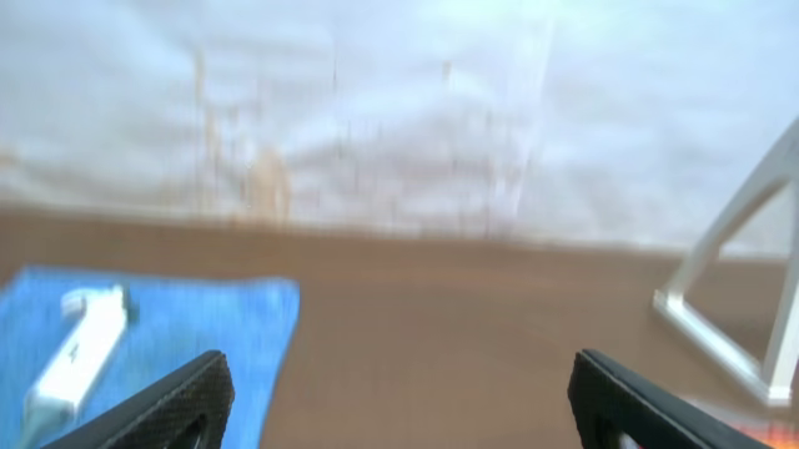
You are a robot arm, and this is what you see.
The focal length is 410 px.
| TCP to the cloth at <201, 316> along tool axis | 24.0 cm. |
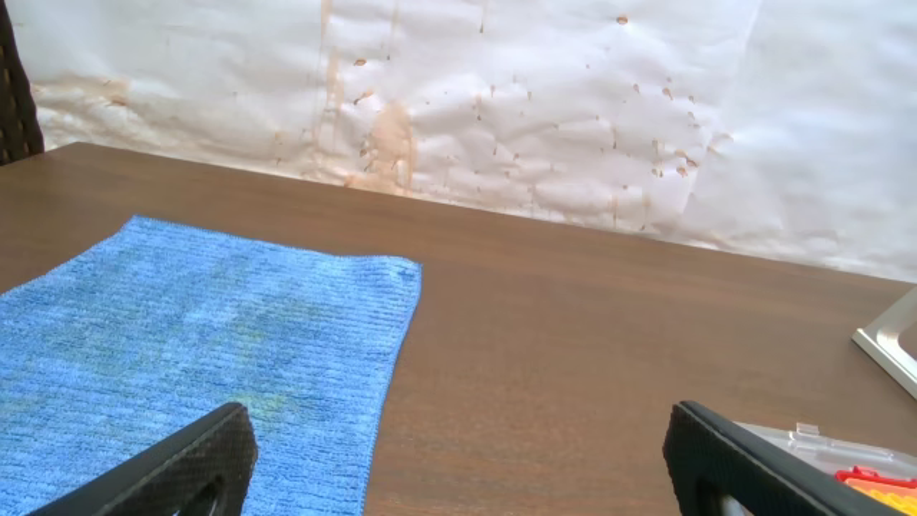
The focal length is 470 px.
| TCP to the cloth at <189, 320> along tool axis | 21.4 cm. |
